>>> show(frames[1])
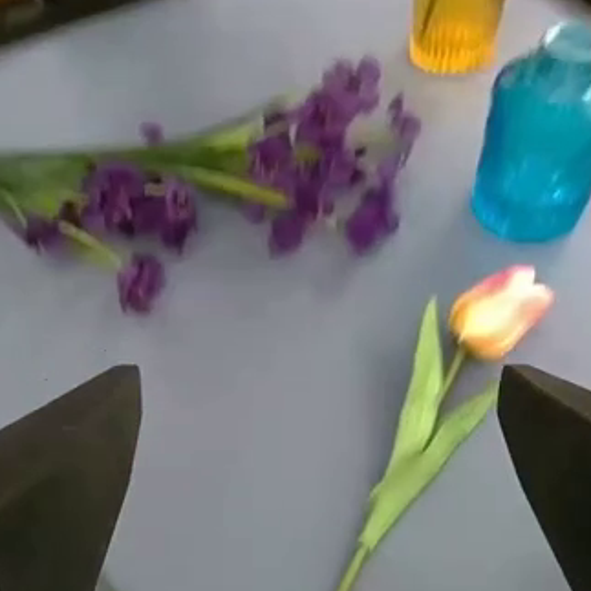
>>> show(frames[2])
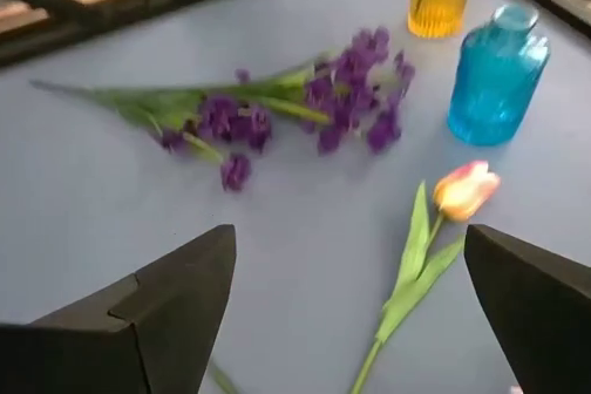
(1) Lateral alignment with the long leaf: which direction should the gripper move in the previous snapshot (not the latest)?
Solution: Right
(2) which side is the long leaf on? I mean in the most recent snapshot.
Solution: Right
